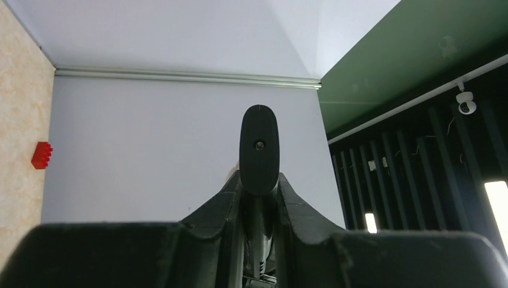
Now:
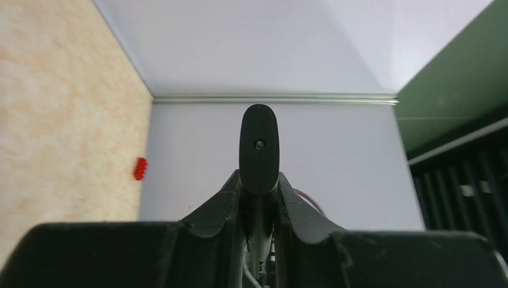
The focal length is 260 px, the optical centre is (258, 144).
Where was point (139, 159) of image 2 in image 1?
[39, 143]
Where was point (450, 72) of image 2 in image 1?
[364, 62]
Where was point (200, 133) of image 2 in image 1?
[119, 113]
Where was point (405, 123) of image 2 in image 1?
[325, 107]
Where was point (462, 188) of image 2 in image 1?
[369, 163]
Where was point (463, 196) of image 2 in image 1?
[369, 170]
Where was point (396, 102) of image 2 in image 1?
[319, 86]
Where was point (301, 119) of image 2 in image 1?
[231, 100]
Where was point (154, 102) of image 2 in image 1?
[56, 75]
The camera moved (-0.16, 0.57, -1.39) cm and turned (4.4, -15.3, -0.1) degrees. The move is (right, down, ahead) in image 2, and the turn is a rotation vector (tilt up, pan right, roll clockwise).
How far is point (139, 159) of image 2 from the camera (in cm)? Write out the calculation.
Same point in image 1: (39, 143)
Lens distortion: small
Corrected for the turn = (39, 143) rotated by (-4.4, 15.3, 0.1) degrees = (137, 161)
Disparity in x = 137 − 139 = -2 px, too small to triangulate
Estimated depth ≈ 78.5 cm
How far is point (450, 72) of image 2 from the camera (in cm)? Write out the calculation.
Same point in image 1: (364, 62)
Lens distortion: small
Corrected for the turn = (364, 62) rotated by (-4.4, 15.3, 0.1) degrees = (454, 72)
Disparity in x = 454 − 450 = 4 px, too small to triangulate
Estimated depth ≈ 163.7 cm
